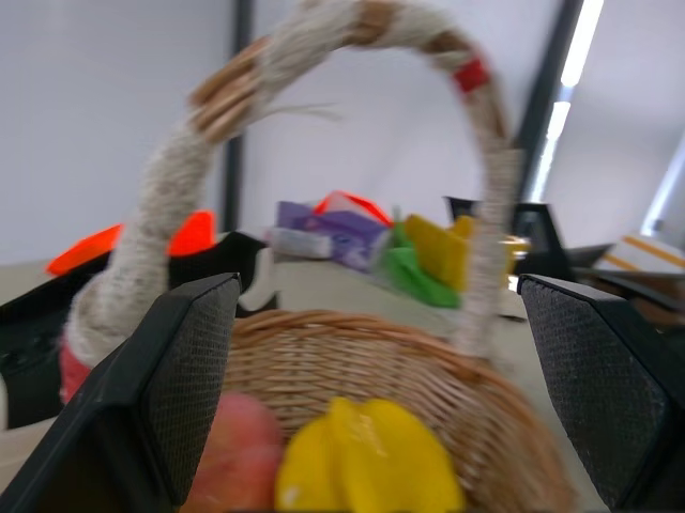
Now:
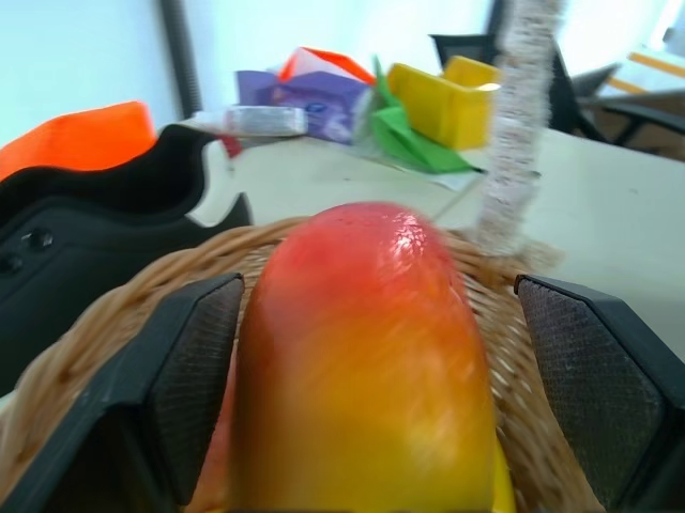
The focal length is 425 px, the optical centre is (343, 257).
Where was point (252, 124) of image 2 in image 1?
[286, 244]
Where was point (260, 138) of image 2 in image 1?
[290, 256]
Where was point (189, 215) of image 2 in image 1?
[238, 298]
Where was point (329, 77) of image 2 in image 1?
[355, 216]
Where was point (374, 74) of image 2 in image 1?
[393, 219]
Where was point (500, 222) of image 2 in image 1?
[473, 330]
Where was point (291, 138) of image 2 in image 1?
[316, 260]
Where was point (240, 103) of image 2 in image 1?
[278, 226]
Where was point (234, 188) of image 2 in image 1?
[272, 287]
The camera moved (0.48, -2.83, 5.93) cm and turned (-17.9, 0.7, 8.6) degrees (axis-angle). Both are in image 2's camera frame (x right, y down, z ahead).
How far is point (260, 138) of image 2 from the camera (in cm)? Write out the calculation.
Match in image 1: (290, 256)
Lens distortion: small
With the camera's turn undone = (290, 256) rotated by (17.9, -0.7, -8.6) degrees = (272, 128)
Parallax in x = 272 - 260 = 12 px
Pixels from centre = 272 - 343 = -71 px
Depth = (focal length * move right - pixels from centre * move ahead) / parallax = (425 * 0.48 - (-71) * 5.93) / 12 = (204 - (-421.03)) / 12 = 625.03 / 12 = 52.1 cm
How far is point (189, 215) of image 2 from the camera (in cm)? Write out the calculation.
Match in image 1: (238, 298)
Lens distortion: small
With the camera's turn undone = (238, 298) rotated by (17.9, -0.7, -8.6) degrees = (228, 180)
Parallax in x = 228 - 189 = 39 px
Pixels from centre = 228 - 343 = -115 px
Depth = (focal length * move right - pixels from centre * move ahead) / parallax = (425 * 0.48 - (-115) * 5.93) / 39 = (204 - (-681.95)) / 39 = 885.95 / 39 = 22.7 cm
